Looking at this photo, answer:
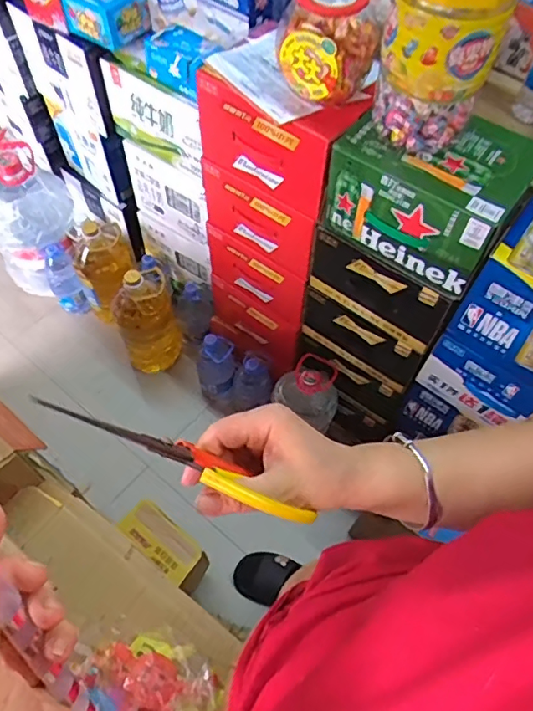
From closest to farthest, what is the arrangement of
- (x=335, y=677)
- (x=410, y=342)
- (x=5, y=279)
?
(x=335, y=677) < (x=410, y=342) < (x=5, y=279)

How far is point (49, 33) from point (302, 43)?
75.6cm

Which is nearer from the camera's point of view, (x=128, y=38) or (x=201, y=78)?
(x=201, y=78)

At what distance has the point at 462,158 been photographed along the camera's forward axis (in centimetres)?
78.9

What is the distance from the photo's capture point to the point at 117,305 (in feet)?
4.54

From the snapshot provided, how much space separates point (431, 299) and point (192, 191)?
2.143ft

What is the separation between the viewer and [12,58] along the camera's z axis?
1.37 meters

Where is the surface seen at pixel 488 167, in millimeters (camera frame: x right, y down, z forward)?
(328, -279, 774)

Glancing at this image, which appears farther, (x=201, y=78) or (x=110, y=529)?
(x=201, y=78)

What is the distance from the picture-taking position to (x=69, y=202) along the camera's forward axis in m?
1.57

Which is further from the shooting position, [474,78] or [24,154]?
[24,154]

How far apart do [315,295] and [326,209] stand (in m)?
0.24

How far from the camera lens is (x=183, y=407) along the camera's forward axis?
1594 mm

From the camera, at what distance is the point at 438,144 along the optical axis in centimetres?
79.3

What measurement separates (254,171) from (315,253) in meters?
0.19

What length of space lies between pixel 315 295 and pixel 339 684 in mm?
876

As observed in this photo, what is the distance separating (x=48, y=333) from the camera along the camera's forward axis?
1.67 m

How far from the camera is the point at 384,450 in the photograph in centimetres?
39.0

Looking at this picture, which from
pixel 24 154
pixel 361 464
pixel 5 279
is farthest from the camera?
pixel 5 279

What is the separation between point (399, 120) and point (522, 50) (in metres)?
0.58

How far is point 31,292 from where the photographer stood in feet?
5.75

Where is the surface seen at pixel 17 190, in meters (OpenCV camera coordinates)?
(-0.693, -0.461, 1.483)

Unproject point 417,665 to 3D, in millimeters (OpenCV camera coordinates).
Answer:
(72, 148, 255)
